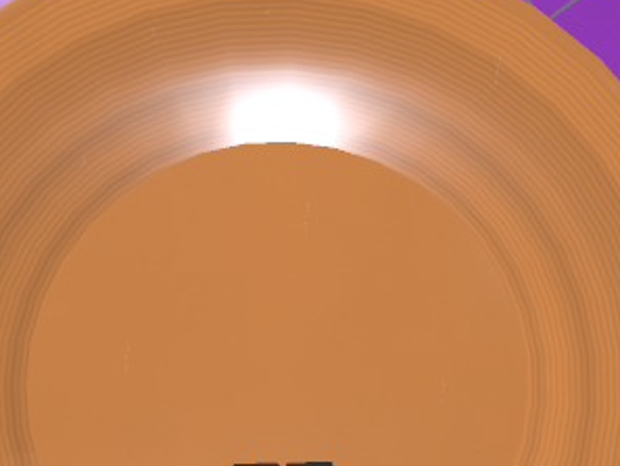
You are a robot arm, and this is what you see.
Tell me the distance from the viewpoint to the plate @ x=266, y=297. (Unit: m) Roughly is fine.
Its depth is about 0.19 m.
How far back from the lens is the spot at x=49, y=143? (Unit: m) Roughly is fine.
Approximately 0.18 m.
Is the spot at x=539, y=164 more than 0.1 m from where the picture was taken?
Yes.
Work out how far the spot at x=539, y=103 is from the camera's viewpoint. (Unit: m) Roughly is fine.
Roughly 0.17 m from the viewpoint.
